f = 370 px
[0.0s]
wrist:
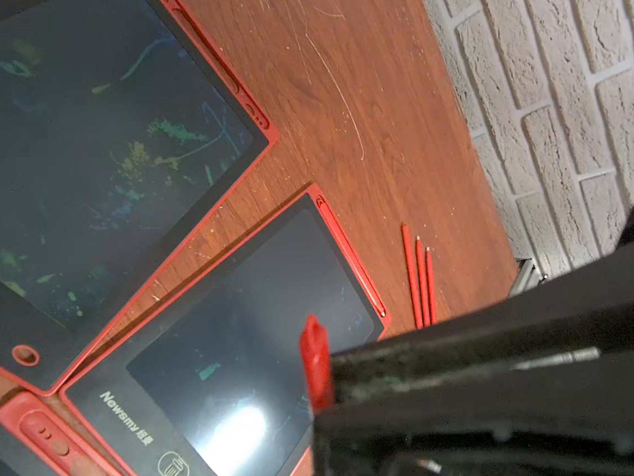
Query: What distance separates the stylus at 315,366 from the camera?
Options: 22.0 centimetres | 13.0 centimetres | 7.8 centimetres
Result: 7.8 centimetres
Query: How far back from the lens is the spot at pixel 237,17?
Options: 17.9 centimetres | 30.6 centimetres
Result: 30.6 centimetres
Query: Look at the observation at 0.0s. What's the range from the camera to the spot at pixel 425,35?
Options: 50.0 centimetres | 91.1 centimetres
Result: 50.0 centimetres
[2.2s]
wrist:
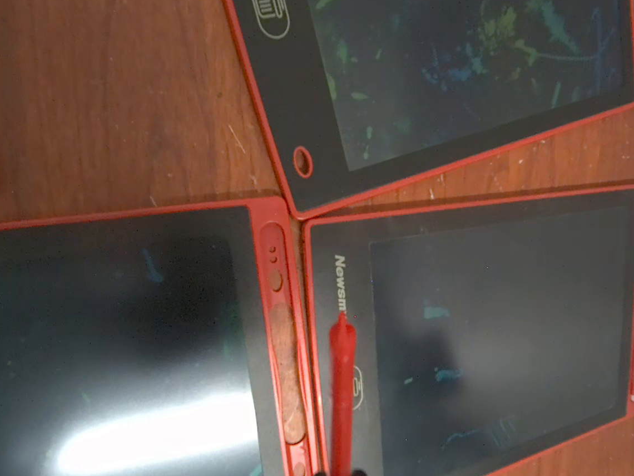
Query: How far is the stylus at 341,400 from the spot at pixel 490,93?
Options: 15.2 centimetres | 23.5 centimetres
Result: 15.2 centimetres
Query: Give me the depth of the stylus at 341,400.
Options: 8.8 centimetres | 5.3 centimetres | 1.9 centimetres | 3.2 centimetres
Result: 8.8 centimetres
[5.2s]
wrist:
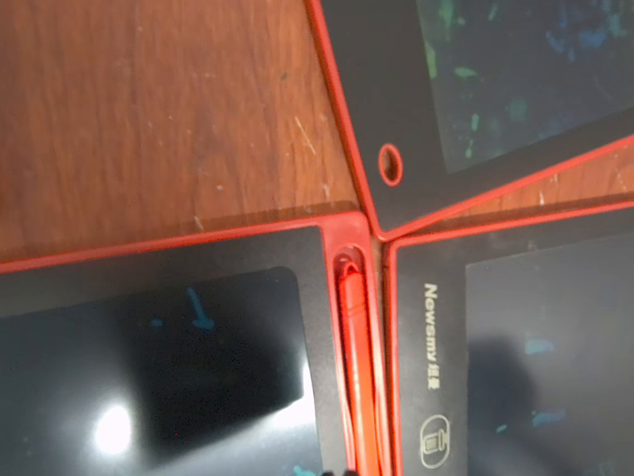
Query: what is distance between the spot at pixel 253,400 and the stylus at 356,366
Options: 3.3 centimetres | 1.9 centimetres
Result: 3.3 centimetres
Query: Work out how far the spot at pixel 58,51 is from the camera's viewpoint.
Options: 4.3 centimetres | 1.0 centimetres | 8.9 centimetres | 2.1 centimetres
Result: 8.9 centimetres
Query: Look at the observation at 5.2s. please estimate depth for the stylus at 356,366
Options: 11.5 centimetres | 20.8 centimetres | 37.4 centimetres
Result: 11.5 centimetres
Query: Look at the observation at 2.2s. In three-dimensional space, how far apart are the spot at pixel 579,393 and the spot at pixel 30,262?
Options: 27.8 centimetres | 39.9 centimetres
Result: 27.8 centimetres
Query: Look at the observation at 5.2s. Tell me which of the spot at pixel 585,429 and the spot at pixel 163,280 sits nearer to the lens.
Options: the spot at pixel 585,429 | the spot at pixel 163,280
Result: the spot at pixel 163,280
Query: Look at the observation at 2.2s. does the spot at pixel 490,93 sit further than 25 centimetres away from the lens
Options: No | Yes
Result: No
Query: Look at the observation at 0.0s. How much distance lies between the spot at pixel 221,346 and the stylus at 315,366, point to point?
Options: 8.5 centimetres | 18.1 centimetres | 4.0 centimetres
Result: 18.1 centimetres
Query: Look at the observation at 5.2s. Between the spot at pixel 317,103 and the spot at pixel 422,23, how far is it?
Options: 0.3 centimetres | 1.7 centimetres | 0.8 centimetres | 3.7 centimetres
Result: 3.7 centimetres
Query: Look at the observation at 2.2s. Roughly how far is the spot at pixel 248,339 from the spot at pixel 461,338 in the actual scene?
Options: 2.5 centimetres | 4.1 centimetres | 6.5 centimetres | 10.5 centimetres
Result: 10.5 centimetres
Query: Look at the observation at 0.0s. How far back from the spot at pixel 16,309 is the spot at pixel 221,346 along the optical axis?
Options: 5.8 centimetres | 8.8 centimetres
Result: 5.8 centimetres
